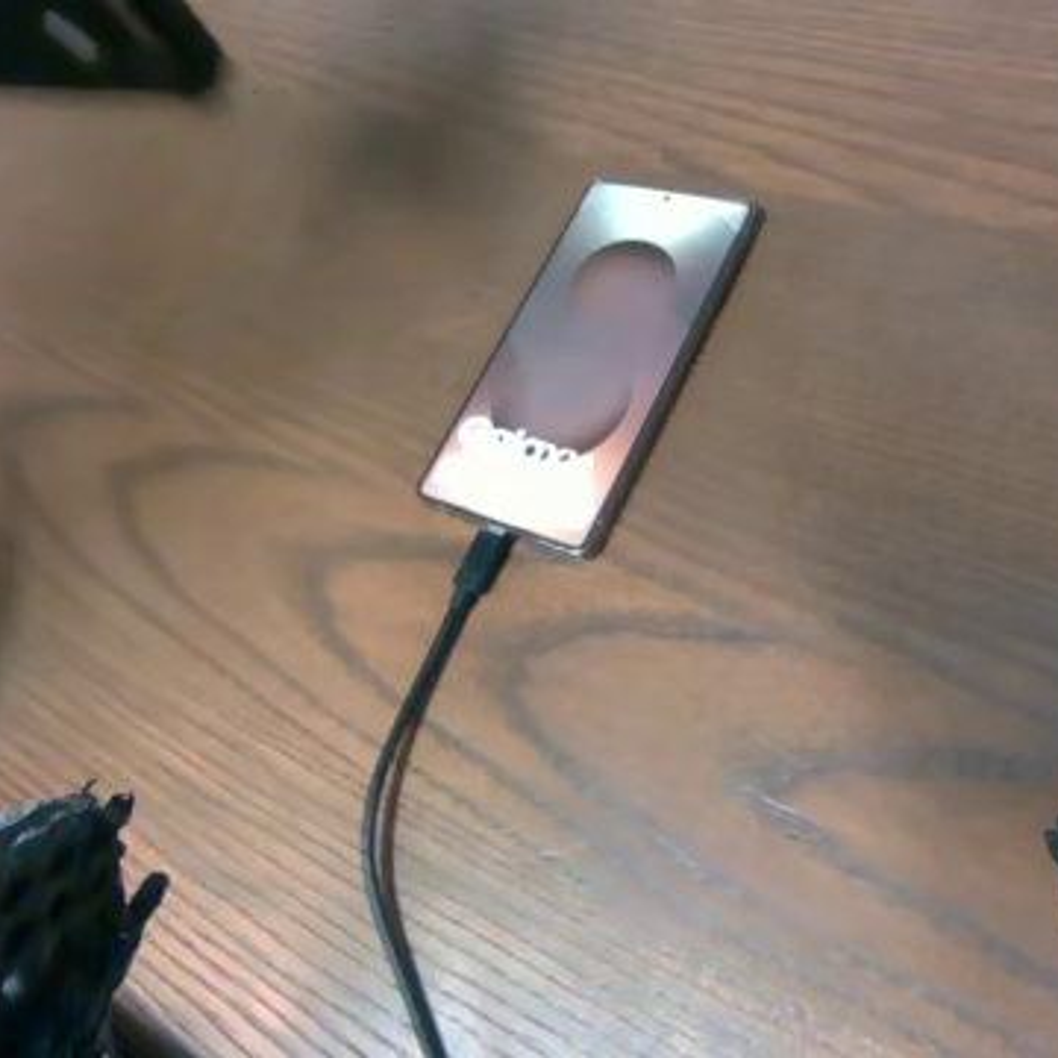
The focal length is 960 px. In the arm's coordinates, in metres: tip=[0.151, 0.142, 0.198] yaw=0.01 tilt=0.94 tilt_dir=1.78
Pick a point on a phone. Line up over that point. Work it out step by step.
Phone: pixel (545, 445)
Going straight down, the gripper lands at: (763, 975)
Gap right in the picture ≈ -0.064 m
Gap up in the picture ≈ 0.180 m
Picture right, in the arm's axes = (cos(yaw), sin(yaw)) = (cos(0.01), sin(0.01)) = (1.000, 0.010)
Picture up, in the arm's axes = (-sin(yaw), cos(yaw)) = (-0.010, 1.000)
Move = gap right × picture right + gap up × picture up = -0.064 × (1.000, 0.010) + 0.180 × (-0.010, 1.000) = (-0.066, 0.179) m
New position = tip + move = (0.151, 0.142) + (-0.066, 0.179) = (0.085, 0.321) m
Length of the move = √((-0.066)² + 0.179²) = 0.191 m
Lined up already (within 0.02 m)? 0.191 ≥ 0.02, so no
